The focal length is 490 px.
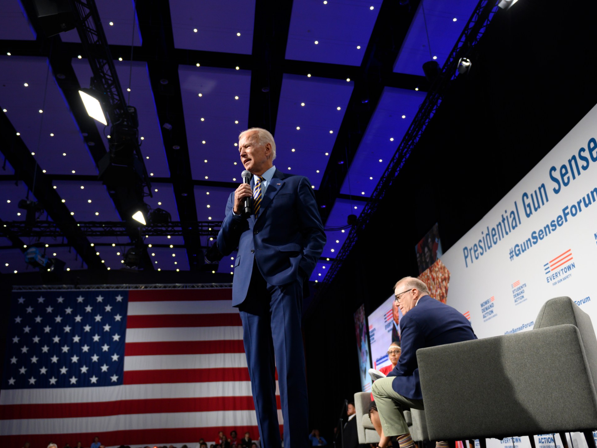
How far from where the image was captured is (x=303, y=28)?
232 inches

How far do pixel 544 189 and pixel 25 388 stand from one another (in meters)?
11.5

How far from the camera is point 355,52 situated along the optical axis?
6.15 m

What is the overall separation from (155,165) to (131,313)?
14.3 feet

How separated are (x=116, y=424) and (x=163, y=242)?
437 centimetres

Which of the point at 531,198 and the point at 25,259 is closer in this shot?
the point at 531,198

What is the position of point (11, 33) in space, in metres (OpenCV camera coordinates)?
(-3.77, -2.50, 6.36)

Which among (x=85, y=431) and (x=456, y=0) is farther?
(x=85, y=431)

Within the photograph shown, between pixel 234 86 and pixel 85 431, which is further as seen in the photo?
pixel 85 431

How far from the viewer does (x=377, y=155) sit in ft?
25.6

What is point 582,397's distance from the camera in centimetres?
149

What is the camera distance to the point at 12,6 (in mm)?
5920

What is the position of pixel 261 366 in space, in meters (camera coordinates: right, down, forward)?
(-0.12, 0.45, 1.55)

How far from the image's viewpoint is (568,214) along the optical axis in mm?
3289

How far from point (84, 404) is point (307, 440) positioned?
11.0m

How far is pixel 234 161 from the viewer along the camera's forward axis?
9.05 m

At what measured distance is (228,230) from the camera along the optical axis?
5.86 ft

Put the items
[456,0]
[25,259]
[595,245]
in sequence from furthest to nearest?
[25,259] → [456,0] → [595,245]

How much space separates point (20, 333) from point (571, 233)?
39.4 ft

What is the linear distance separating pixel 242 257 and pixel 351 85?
539cm

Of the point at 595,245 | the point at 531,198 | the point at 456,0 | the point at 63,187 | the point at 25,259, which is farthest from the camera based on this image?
the point at 25,259

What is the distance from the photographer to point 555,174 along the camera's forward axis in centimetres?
345

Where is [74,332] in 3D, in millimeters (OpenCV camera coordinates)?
(-5334, 2585, 11572)
